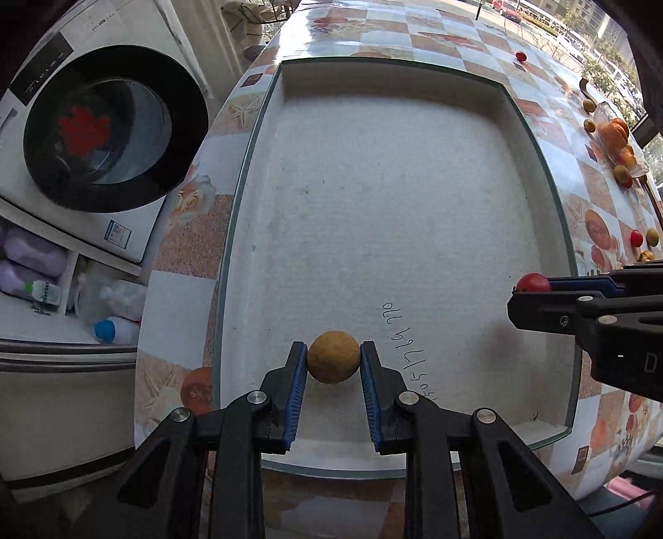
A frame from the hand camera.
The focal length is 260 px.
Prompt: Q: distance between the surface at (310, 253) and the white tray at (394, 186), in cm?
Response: It comes to 7.2 centimetres.

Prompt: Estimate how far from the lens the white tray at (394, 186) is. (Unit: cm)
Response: The depth is 15.9 centimetres.

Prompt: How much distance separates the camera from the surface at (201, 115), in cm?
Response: About 39.0 centimetres from the camera.

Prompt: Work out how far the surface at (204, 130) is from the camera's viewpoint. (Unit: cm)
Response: About 42.6 centimetres.

